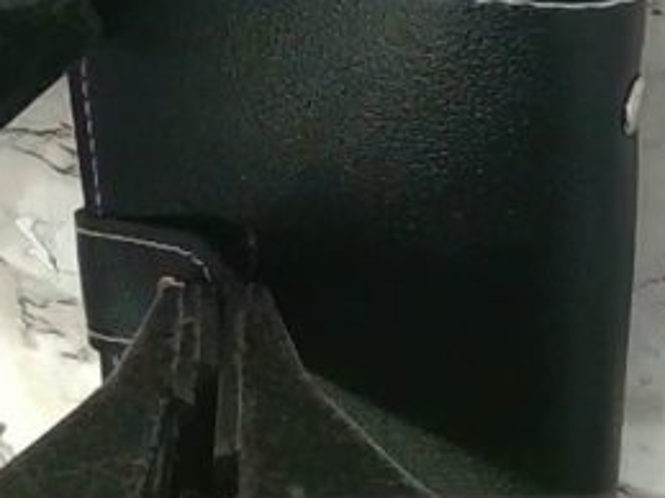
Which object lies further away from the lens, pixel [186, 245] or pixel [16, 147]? pixel [16, 147]
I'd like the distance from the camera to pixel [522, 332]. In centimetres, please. 14.0
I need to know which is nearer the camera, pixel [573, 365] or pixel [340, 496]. pixel [340, 496]
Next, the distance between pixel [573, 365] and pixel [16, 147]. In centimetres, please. 9.8
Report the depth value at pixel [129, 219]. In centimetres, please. 16.2
